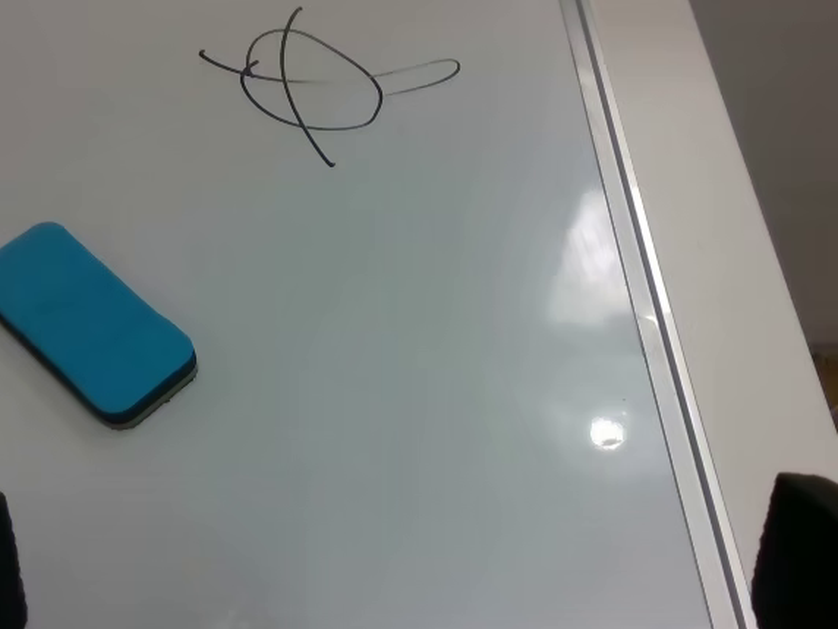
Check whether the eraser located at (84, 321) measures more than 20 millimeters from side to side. Yep
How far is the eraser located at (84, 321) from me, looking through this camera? It's 39.6 centimeters away.
